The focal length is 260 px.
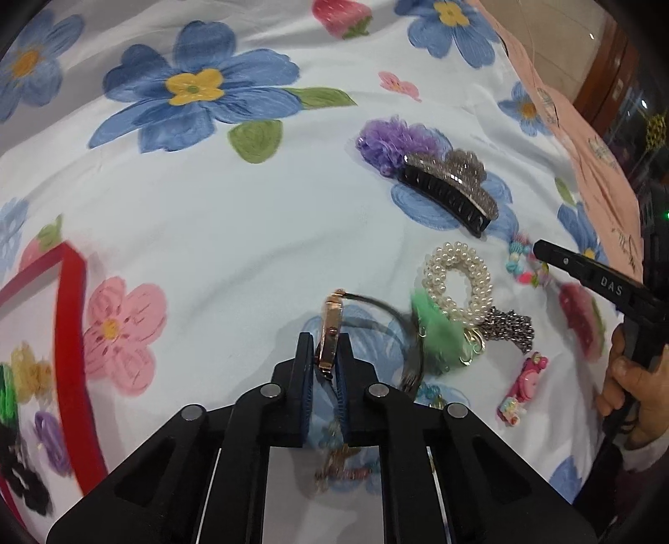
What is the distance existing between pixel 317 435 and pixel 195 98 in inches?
13.86

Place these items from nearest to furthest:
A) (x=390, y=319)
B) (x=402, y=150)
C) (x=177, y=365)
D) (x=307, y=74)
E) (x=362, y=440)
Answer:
(x=362, y=440) < (x=177, y=365) < (x=390, y=319) < (x=402, y=150) < (x=307, y=74)

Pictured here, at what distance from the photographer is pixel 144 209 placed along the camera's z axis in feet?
0.519

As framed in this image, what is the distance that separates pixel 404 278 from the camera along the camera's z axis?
15.8cm

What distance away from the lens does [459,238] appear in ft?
0.584

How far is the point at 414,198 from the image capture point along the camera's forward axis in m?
0.196

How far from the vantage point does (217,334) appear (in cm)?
13.0

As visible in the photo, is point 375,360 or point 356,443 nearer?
point 356,443

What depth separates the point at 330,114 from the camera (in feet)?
0.796

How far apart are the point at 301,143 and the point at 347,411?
0.212 meters

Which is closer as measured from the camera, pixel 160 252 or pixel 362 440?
pixel 362 440

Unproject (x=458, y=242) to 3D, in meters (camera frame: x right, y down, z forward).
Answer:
(0.101, -0.024, 0.172)

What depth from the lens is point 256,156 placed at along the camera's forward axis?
7.58 inches

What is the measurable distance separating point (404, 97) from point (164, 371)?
43.5cm

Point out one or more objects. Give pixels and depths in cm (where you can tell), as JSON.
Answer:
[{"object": "pink clip", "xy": [522, 388], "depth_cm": 12.2}, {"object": "rose-gold wristwatch", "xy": [330, 334], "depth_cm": 11.3}, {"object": "purple scrunchie", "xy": [390, 141], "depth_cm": 20.3}, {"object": "pearl bracelet", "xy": [458, 278]}, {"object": "red-rimmed box", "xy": [72, 334]}, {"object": "green scrunchie", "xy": [437, 331], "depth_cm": 13.5}]

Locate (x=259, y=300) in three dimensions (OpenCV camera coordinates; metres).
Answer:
(-0.036, 0.014, 0.142)

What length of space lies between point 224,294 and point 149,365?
63 mm

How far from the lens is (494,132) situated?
1.127ft
